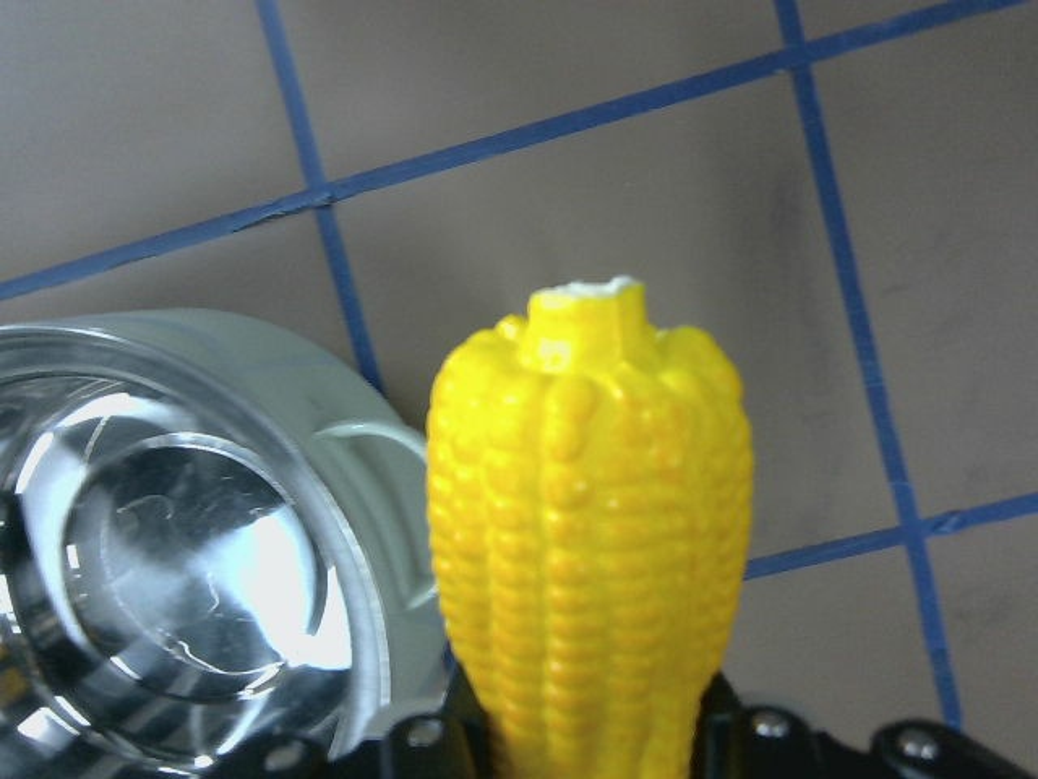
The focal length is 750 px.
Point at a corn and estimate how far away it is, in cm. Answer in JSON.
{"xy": [592, 461], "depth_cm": 9.6}
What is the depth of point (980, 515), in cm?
36.9
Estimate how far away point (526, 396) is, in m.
0.100
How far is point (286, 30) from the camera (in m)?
0.366
